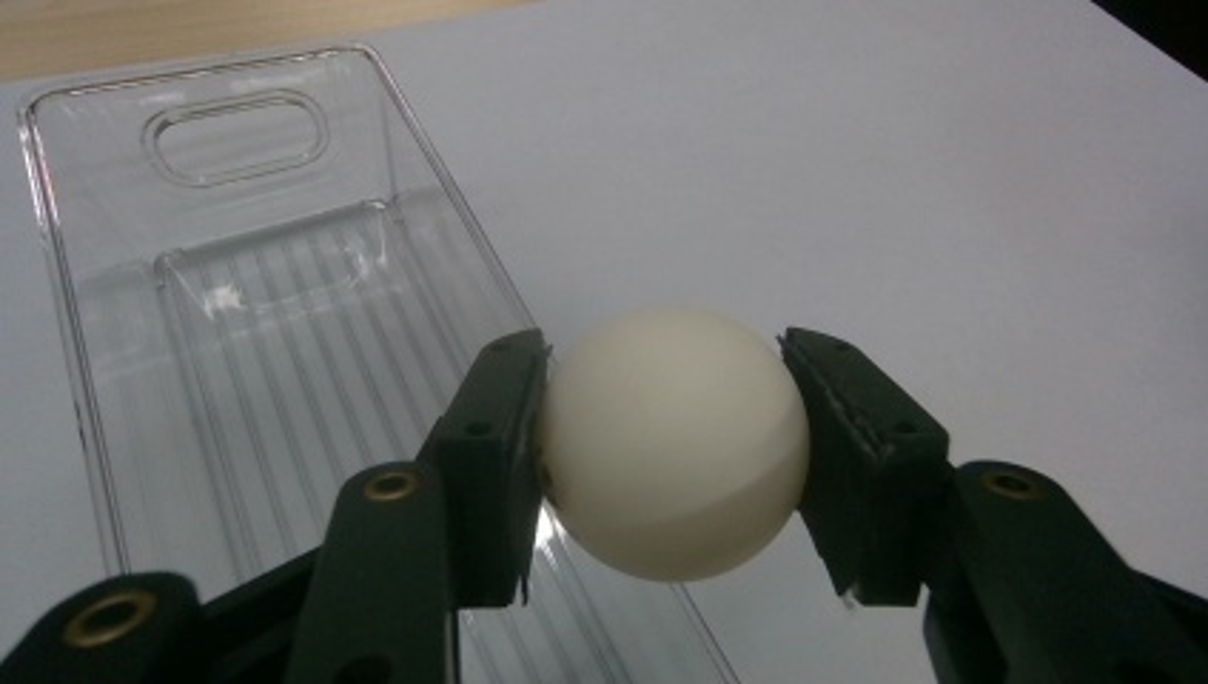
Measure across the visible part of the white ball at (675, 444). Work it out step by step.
True span ≈ 3.6 cm
Edges: (542, 444), (807, 444)
Span in pixels = 807 - 542 = 265 px
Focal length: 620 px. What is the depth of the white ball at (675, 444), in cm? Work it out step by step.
Depth = focal length · true span / span in pixels = 620 · 3.6 / 265 = 8.4 cm
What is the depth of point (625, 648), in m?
0.195
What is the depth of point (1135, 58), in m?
0.449
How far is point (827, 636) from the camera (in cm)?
20.8
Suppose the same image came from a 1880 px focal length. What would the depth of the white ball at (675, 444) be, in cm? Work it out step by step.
Depth = focal length · true span / span in pixels = 1880 · 3.6 / 265 = 25.5 cm
